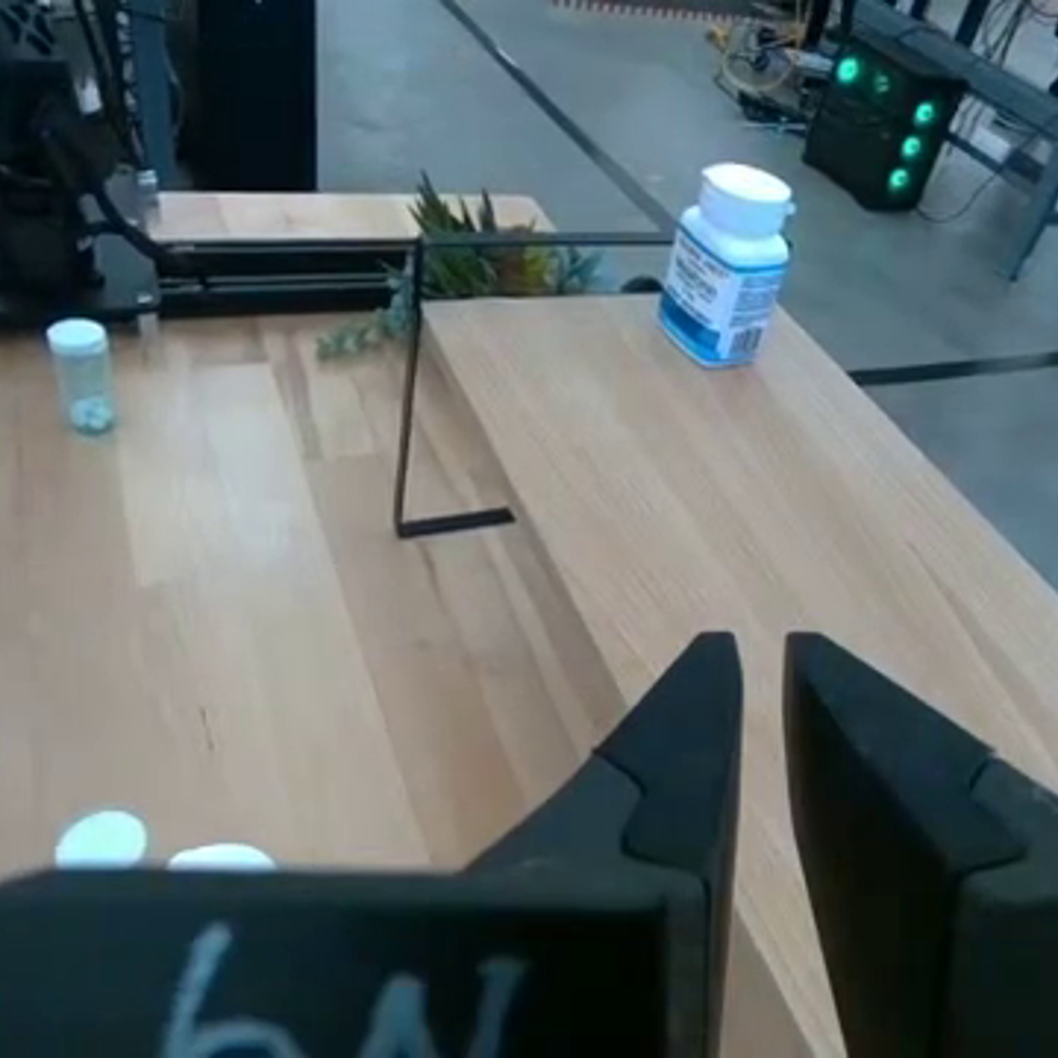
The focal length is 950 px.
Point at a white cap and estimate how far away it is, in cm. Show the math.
Location: (745, 201)
Edges: (700, 193), (792, 209)
Span in the image = √((792 − 700)² + (209 − 193)²) = 93 px
True span ≈ 4.3 cm
Distance = focal length × true span / span in the image = 950 × 4.3 / 93 = 43.9 cm
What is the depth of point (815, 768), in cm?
9.2
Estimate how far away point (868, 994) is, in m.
0.078
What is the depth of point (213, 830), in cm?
38.6
